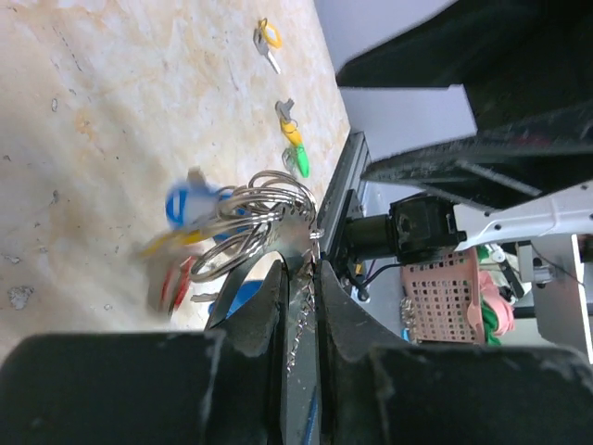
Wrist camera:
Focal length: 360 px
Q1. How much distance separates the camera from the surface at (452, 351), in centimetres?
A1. 3.3 cm

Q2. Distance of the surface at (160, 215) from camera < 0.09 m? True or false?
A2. false

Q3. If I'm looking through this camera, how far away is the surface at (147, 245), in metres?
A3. 0.200 m

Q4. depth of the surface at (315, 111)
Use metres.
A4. 0.504 m

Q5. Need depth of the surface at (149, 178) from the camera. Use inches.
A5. 8.2 in

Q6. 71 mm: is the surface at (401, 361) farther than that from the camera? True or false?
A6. false

